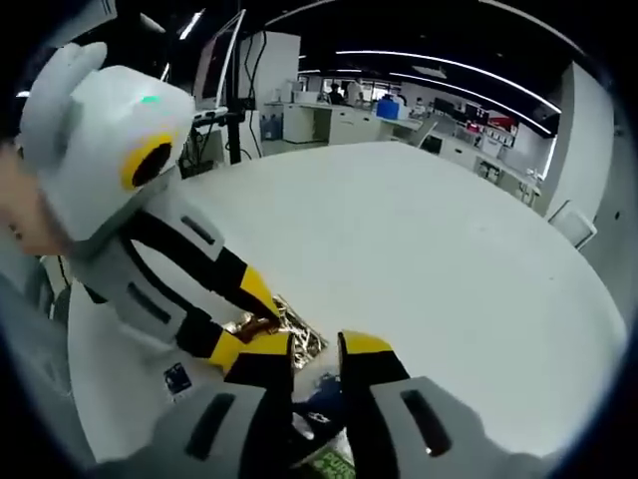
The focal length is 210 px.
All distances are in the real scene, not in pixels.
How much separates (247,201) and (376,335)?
26.0 centimetres

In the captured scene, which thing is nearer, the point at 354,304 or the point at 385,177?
the point at 354,304

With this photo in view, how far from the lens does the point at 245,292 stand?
0.439 feet

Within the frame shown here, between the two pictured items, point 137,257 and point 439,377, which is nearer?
point 137,257

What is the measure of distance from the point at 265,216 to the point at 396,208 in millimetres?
208

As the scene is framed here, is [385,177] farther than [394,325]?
Yes

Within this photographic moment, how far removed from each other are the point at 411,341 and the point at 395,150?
73.1 centimetres

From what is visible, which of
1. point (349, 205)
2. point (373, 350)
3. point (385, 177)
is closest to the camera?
point (373, 350)

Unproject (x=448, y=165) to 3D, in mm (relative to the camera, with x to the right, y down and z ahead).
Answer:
(522, -295, 679)

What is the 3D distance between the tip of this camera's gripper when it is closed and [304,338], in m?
0.04

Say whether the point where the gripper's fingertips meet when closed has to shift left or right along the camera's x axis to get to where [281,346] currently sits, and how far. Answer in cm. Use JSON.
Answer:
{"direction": "left", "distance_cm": 2.7}

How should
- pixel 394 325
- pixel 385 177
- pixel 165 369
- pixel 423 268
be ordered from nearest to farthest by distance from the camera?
pixel 165 369 → pixel 394 325 → pixel 423 268 → pixel 385 177

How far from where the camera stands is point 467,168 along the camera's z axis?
159.0cm

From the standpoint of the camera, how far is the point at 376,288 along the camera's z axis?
7.66 inches

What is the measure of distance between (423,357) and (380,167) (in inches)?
18.28

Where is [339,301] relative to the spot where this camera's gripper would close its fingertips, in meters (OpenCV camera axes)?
(0.009, 0.000, 0.053)

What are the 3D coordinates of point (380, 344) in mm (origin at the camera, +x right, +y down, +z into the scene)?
(29, 48, 85)

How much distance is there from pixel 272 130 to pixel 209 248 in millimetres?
3679

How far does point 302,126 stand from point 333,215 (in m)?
3.31

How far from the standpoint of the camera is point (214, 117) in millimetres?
343

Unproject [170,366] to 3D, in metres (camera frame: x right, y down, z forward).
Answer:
(-0.113, 0.098, 0.111)

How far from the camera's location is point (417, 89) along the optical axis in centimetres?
359.0

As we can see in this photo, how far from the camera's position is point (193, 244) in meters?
0.12

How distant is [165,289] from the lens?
0.09 m

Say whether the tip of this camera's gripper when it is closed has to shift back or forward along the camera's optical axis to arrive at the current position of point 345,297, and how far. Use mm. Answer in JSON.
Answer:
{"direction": "forward", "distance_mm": 57}

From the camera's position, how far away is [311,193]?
1.122 feet

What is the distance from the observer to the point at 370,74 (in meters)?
3.95
